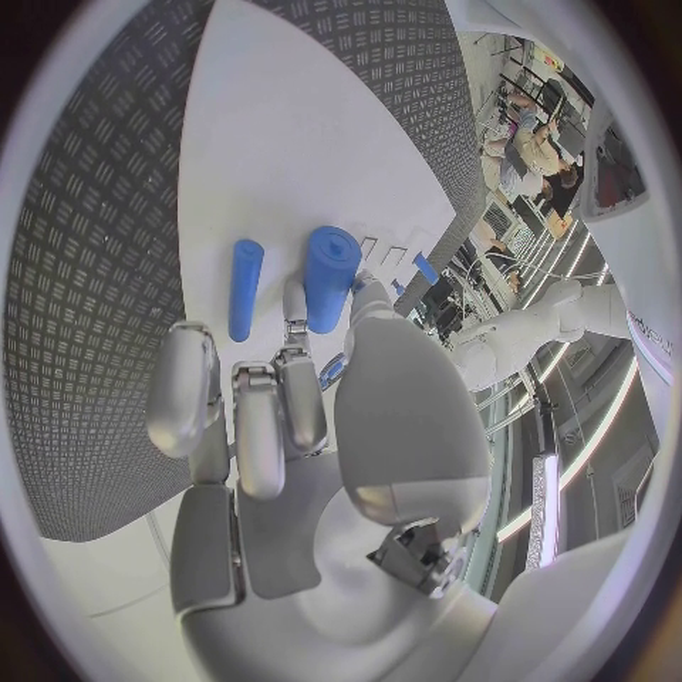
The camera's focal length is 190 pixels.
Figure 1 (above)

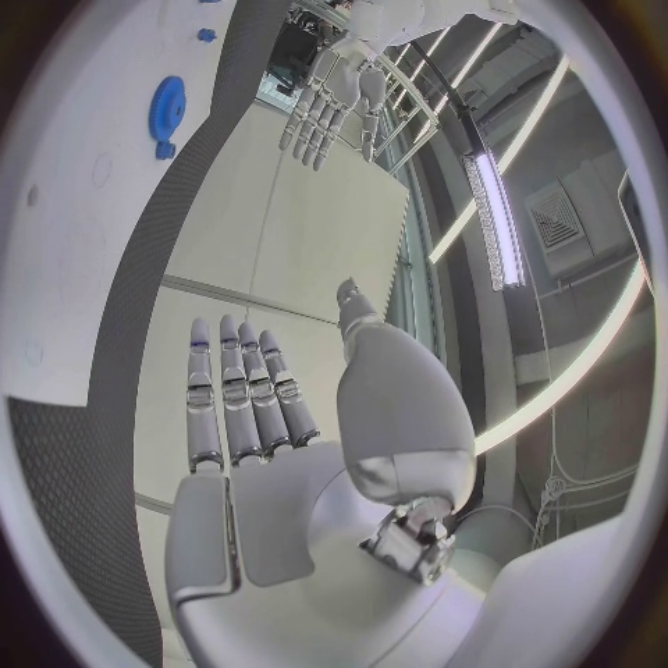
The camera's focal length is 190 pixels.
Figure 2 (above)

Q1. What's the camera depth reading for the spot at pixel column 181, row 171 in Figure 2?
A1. 19.8 cm

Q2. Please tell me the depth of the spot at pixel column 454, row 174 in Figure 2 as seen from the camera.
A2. 154.8 cm

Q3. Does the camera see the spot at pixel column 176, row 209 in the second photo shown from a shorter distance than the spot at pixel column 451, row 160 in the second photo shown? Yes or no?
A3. yes

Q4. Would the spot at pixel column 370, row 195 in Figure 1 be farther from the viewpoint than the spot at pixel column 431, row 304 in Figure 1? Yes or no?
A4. no

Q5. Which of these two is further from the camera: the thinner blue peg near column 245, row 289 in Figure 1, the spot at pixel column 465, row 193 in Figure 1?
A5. the spot at pixel column 465, row 193 in Figure 1

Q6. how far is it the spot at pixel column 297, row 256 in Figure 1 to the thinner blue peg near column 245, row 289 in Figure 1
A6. 4.4 cm

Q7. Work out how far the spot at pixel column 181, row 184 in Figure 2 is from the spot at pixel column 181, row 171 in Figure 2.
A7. 2.2 cm

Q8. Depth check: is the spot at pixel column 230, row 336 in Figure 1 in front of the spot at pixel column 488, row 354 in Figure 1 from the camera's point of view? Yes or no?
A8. yes

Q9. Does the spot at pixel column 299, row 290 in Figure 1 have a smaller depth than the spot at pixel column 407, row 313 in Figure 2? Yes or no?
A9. yes

